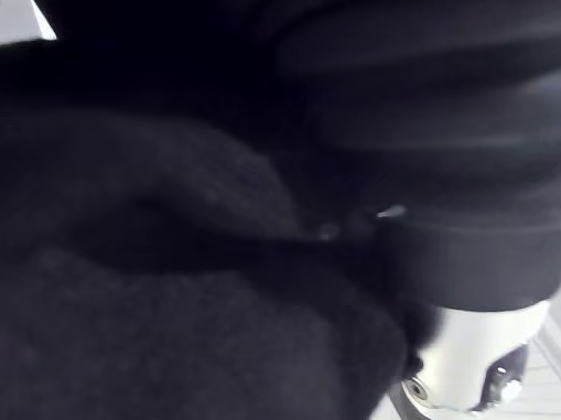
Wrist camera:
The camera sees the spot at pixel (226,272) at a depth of 3.1 inches.
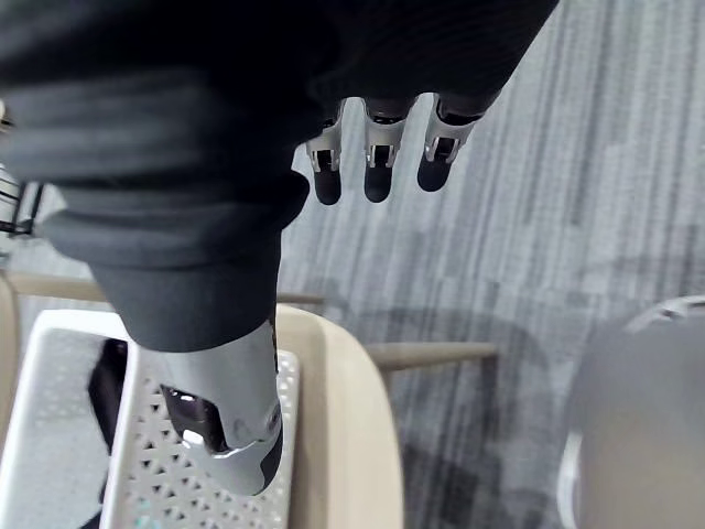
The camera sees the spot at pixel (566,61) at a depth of 25.2 inches.
